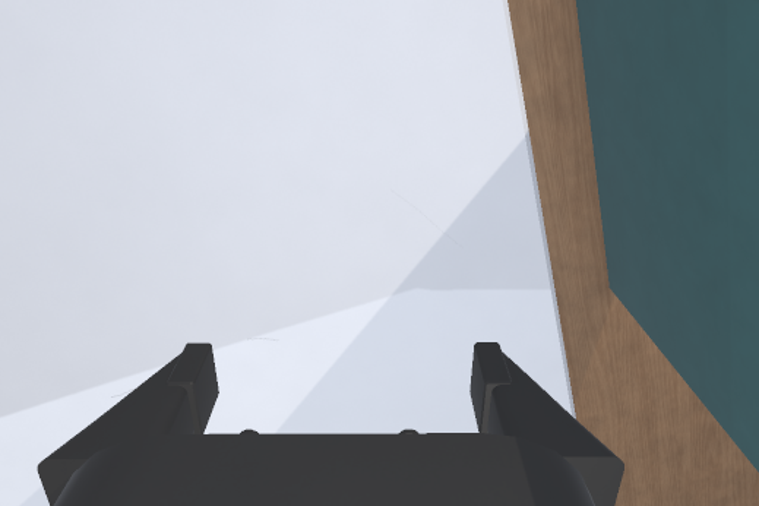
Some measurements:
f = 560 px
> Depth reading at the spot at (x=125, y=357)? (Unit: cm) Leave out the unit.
23.3
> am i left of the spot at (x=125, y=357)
no
